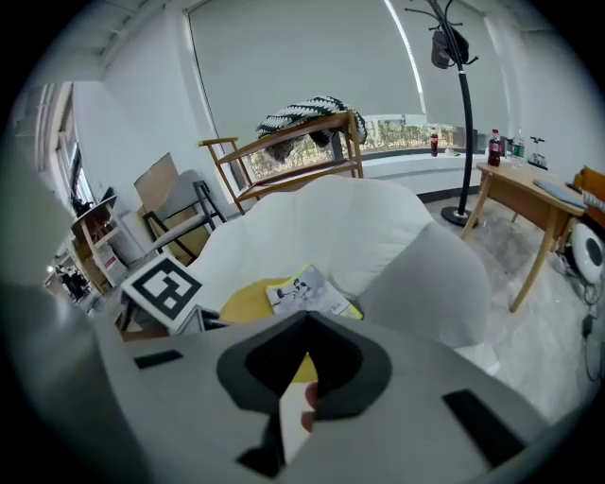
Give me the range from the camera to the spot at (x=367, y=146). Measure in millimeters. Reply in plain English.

The spot at (x=367, y=146) is at a depth of 1150 mm.

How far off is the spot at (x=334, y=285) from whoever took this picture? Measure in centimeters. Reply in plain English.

The estimated depth of the spot at (x=334, y=285) from the camera is 45.4 cm.

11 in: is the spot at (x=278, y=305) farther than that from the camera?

yes

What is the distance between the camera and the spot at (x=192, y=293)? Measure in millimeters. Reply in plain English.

The spot at (x=192, y=293) sits 116 mm from the camera.

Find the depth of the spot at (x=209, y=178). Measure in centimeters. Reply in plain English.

The spot at (x=209, y=178) lies at roughly 91.9 cm from the camera.

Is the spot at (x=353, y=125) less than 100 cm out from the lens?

yes

